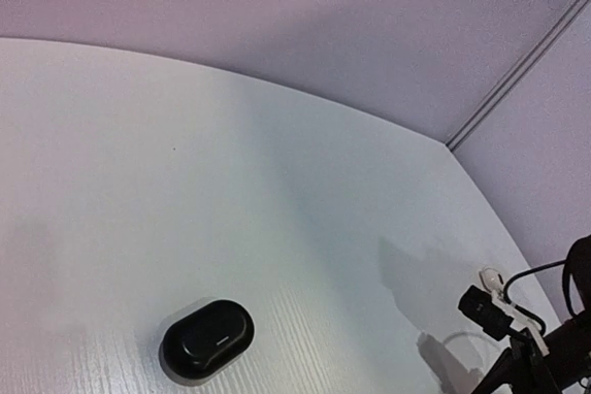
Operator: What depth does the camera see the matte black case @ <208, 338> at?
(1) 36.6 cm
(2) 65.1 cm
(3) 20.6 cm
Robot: 3
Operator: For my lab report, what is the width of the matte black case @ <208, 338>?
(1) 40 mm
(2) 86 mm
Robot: 1
